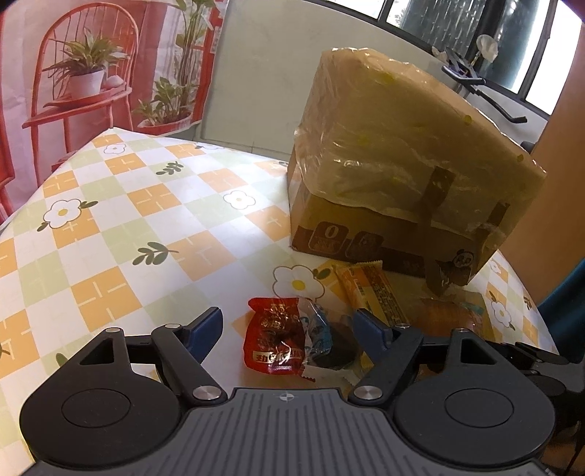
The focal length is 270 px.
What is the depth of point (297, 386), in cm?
20.1
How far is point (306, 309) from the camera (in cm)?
23.4
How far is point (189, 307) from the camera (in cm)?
22.3
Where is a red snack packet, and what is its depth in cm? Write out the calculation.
Pixel: (275, 334)
Endpoints: (245, 335), (304, 336)
Size in the image = √((304 − 245)² + (336 − 335)²) = 59 px
Actual size ≈ 4.8 cm
Distance from the camera = focal length × actual size / size in the image = 270 × 4.8 / 59 = 22.0 cm
